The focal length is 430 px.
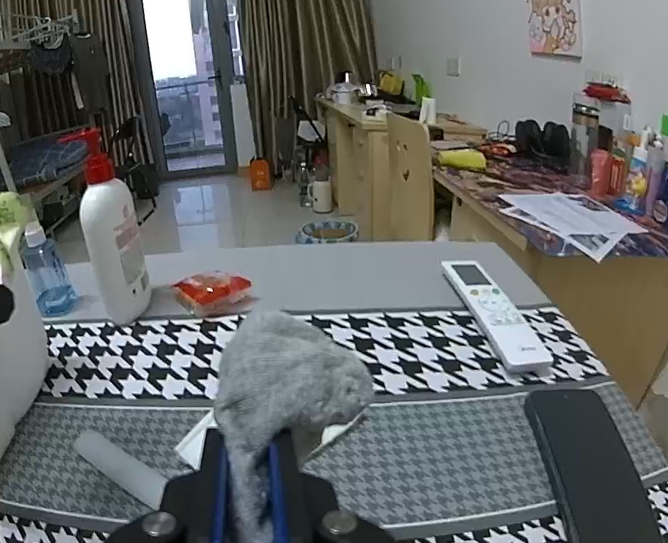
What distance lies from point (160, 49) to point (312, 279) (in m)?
3.841

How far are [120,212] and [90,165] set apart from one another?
5.6cm

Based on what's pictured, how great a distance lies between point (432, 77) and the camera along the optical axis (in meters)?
2.346

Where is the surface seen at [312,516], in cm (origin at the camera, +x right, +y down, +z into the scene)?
(-0.3, 4.8, 7.4)

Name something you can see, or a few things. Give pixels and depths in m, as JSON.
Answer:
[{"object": "white roll", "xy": [122, 467], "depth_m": 0.230}, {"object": "pump bottle", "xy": [115, 248], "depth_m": 0.366}, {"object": "table", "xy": [421, 463], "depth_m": 0.261}, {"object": "grey cloth", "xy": [289, 373], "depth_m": 0.121}]

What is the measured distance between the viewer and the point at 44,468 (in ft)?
0.751

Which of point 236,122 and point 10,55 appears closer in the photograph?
point 10,55

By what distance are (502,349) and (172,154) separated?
13.261 feet

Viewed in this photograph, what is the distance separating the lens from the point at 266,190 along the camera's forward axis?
341.0cm

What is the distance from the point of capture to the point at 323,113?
3.164 meters

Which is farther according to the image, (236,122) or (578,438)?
(236,122)

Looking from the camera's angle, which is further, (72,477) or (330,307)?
(330,307)

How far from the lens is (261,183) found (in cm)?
338.9

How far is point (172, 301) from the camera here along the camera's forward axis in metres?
0.440

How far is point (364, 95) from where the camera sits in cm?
275.0

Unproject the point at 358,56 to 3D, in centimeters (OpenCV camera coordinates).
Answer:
(28.9, -189.4, 342.9)

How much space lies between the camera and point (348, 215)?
273.3 cm

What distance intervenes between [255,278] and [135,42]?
379.1cm
